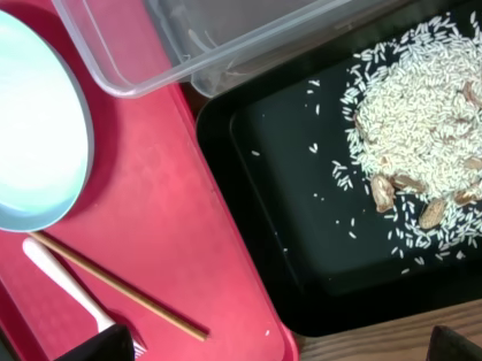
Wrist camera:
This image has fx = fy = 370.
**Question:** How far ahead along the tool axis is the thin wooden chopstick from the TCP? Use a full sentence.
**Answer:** Ignoring sideways offset, the thin wooden chopstick is ahead of the fingertips along the tool axis by 222 mm.

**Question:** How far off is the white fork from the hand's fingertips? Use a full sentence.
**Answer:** The separation between the fingertips and the white fork measures 338 mm.

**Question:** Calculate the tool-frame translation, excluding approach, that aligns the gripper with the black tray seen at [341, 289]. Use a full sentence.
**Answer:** The in-plane displacement from the gripper axis to the black tray seen at [341, 289] amounts to 49 mm to the right and 115 mm down.

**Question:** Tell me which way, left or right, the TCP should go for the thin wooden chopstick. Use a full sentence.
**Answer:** With respect to the fingers, the thin wooden chopstick is located on the left.

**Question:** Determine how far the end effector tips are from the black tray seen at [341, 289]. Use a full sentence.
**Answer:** Distance from the claw tips to the black tray is estimated at 215 mm.

